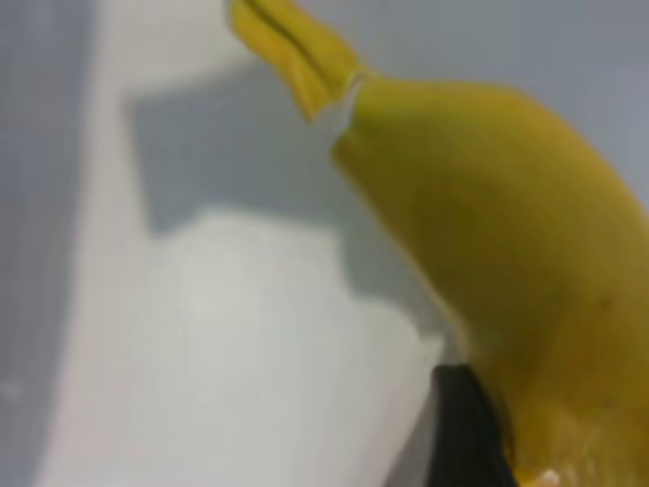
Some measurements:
Q: If I'm looking through this camera, how far away is the spot at pixel (99, 251) (inches)?
A: about 5.8 inches
Q: Camera distance of the spot at pixel (3, 266) (inches)?
A: about 5.8 inches
Q: what's the real distance the spot at pixel (85, 229) to the spot at pixel (3, 266)
(Unit: inches)
A: about 1.0 inches
Q: Give me the range from the camera to the spot at pixel (118, 76). (Unit: inches)
A: about 5.3 inches
Q: Camera distance of the spot at pixel (608, 119) (inches)?
A: about 5.9 inches
Q: From the spot at pixel (608, 119), how far is the spot at pixel (508, 42) (inches)?
A: about 1.5 inches
Q: What's the range from the camera to the spot at pixel (188, 142) (inches)?
A: about 5.6 inches
